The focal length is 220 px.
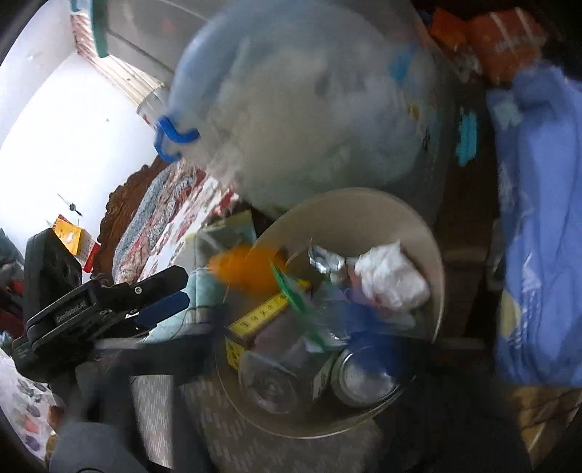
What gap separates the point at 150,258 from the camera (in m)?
1.262

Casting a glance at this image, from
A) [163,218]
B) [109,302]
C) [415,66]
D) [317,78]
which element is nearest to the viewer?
[109,302]

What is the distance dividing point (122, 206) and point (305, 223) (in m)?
2.418

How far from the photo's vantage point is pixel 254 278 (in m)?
0.215

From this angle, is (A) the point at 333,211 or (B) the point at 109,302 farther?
(A) the point at 333,211

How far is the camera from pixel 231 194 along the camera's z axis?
651 mm

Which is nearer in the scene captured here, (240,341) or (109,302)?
(109,302)

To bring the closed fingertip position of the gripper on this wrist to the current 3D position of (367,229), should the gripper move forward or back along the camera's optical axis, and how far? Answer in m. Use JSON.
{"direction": "forward", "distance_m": 0.069}

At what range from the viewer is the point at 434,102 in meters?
0.230

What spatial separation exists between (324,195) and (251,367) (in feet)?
0.540

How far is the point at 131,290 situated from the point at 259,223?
0.487 m

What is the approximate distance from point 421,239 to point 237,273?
0.539ft

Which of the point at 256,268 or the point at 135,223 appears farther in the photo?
the point at 135,223

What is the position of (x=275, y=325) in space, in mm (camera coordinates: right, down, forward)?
(-11, 69, 160)

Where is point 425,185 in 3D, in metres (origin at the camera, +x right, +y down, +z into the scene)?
(0.172, -0.063, 0.246)

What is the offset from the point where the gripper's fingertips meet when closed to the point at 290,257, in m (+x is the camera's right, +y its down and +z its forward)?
(-0.002, -0.012, 0.112)

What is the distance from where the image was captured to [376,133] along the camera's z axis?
171mm

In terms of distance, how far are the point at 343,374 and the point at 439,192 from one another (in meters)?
0.293

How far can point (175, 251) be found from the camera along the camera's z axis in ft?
2.703

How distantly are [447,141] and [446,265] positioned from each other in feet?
0.667

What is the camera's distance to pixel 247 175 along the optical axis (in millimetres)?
309

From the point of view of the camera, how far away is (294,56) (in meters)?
0.116

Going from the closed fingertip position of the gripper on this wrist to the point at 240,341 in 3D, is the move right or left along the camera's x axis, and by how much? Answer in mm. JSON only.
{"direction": "left", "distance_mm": 40}

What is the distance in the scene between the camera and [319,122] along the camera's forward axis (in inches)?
6.47

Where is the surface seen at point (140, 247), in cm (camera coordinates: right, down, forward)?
(-107.8, 9.3, 134.5)

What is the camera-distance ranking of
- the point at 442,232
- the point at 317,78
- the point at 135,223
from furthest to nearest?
the point at 135,223, the point at 442,232, the point at 317,78

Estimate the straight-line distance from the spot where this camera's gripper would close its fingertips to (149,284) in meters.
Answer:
0.094
